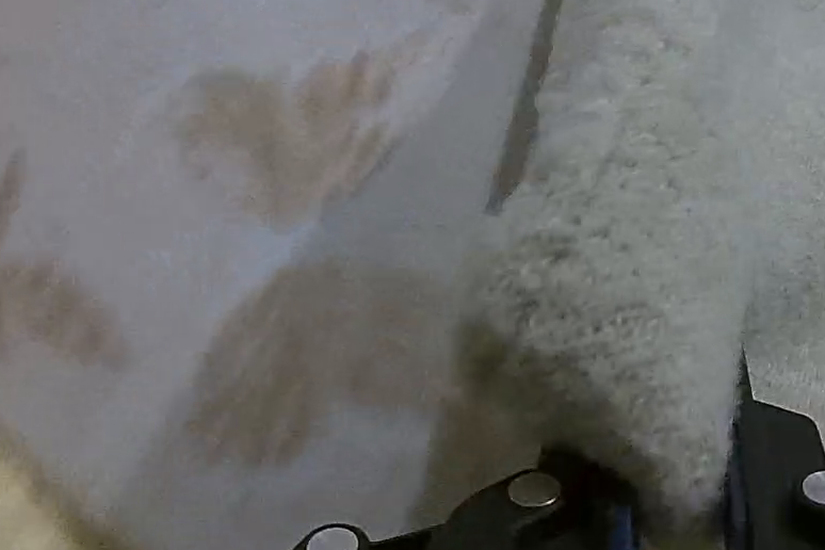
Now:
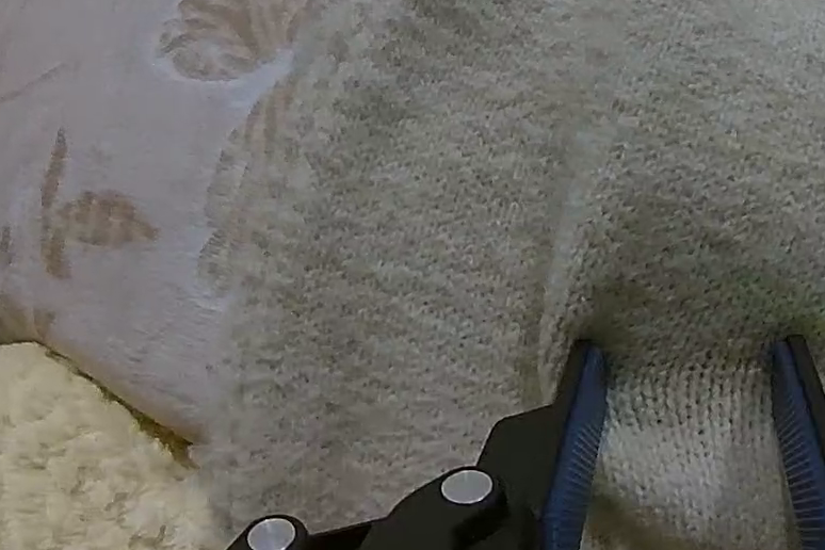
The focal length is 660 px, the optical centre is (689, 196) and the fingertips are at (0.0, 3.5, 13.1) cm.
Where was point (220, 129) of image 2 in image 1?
[222, 288]
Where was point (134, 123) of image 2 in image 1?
[113, 212]
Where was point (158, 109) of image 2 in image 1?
[149, 207]
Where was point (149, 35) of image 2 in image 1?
[149, 91]
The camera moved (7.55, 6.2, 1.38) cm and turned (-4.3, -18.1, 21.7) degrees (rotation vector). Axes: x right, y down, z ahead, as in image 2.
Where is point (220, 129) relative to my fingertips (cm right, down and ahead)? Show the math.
Same point in image 1: (222, 288)
Lens distortion: too large to triangulate
Depth ≈ 14.8 cm
Right of the camera ≈ -13.0 cm
Down from the camera ≈ -1.9 cm
Offset = (right, down, depth) - fingertips = (-13.0, -1.9, 14.8) - (0.0, 3.5, 13.1) = (-13.0, -5.4, 1.7) cm
Would closing now pinch that exact spot? no
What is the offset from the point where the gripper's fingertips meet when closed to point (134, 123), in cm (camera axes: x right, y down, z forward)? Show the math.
Same point in image 1: (113, 212)
Lens distortion: too large to triangulate
Depth ≈ 14.7 cm
Right of the camera ≈ -16.9 cm
Down from the camera ≈ -2.3 cm
Offset = (right, down, depth) - fingertips = (-16.9, -2.3, 14.7) - (0.0, 3.5, 13.1) = (-16.9, -5.8, 1.6) cm
Would closing now pinch that exact spot? no
